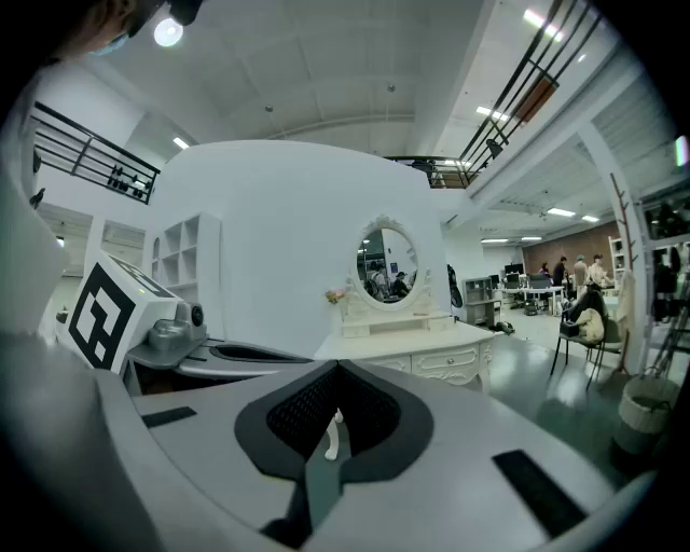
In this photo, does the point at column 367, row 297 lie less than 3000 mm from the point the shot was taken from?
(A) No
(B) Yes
(B)
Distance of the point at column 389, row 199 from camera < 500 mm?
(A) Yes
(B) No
(B)
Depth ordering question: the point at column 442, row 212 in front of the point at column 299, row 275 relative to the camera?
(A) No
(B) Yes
(A)
